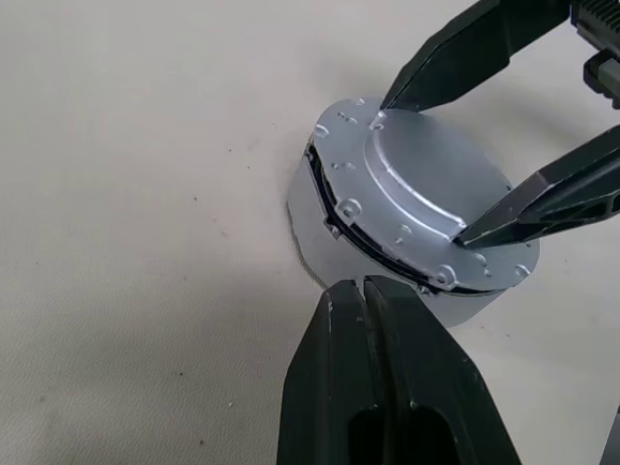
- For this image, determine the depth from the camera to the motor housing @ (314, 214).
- roughly 0.144 metres
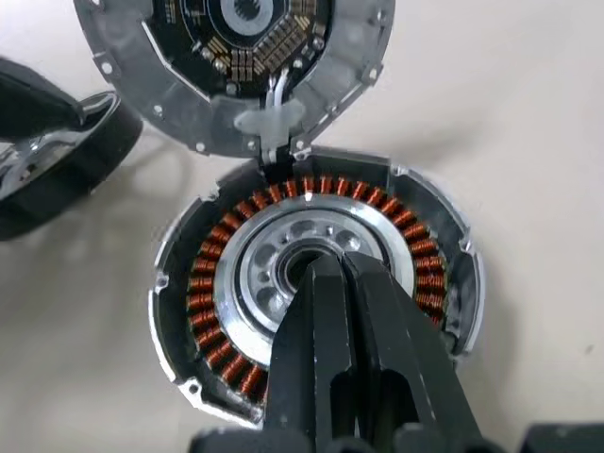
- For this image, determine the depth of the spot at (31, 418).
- roughly 0.120 metres
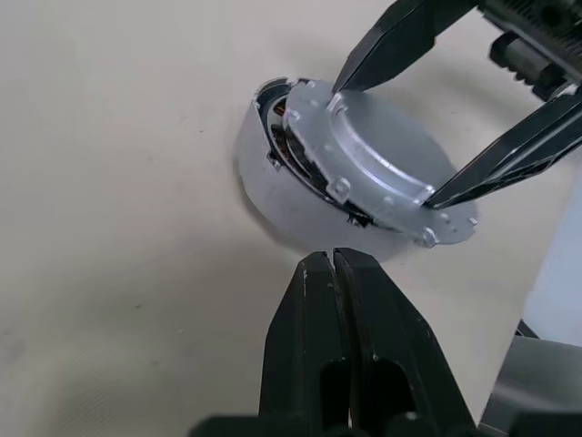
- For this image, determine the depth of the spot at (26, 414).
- roughly 0.094 metres
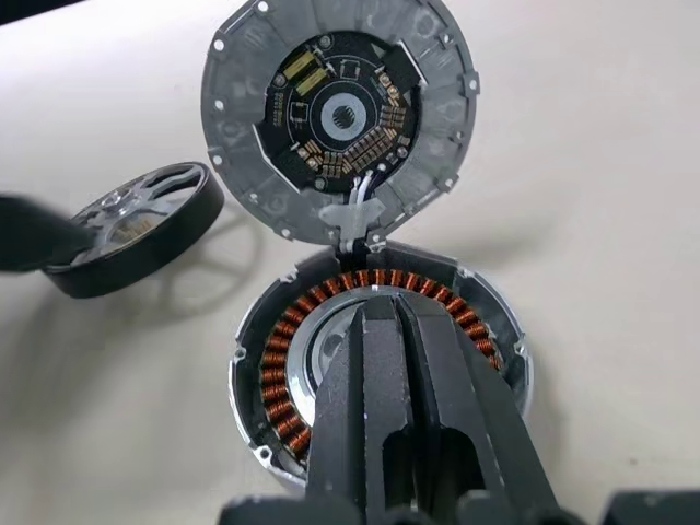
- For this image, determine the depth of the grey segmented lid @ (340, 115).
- roughly 0.140 metres
